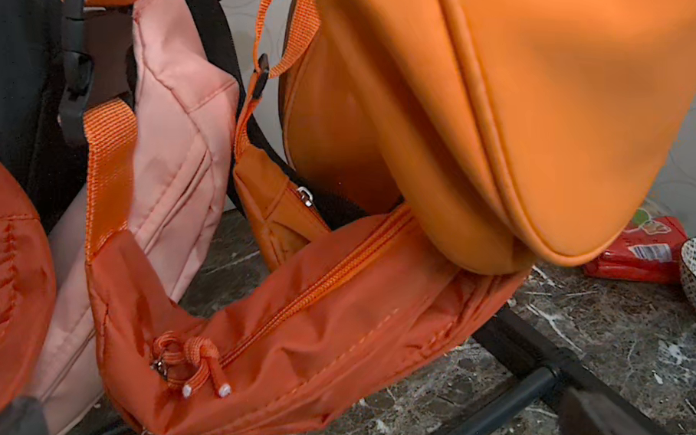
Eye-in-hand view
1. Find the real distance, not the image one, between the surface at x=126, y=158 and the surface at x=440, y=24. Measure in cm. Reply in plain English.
Approximately 14.2 cm.
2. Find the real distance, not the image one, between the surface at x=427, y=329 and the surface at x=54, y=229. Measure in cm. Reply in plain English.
Approximately 18.2 cm.
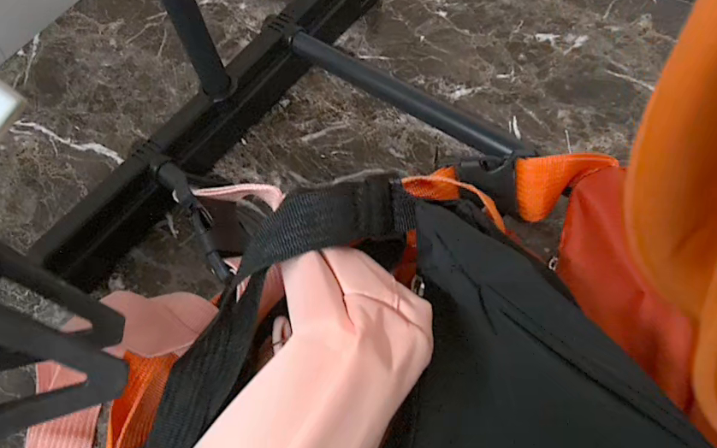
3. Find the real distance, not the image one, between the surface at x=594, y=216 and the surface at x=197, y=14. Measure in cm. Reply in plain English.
Approximately 30.2 cm.
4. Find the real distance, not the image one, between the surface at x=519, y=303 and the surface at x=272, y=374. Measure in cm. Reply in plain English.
Approximately 10.8 cm.
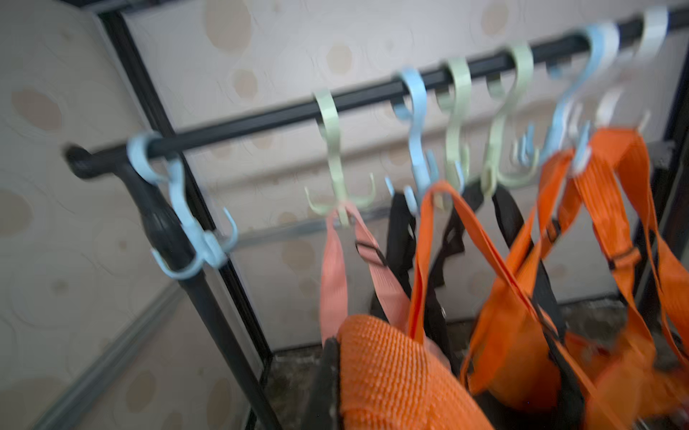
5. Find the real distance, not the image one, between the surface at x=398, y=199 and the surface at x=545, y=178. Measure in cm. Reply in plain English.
Approximately 14.0 cm.
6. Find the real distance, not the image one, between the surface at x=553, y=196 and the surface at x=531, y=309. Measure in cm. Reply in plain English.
Approximately 11.4 cm.
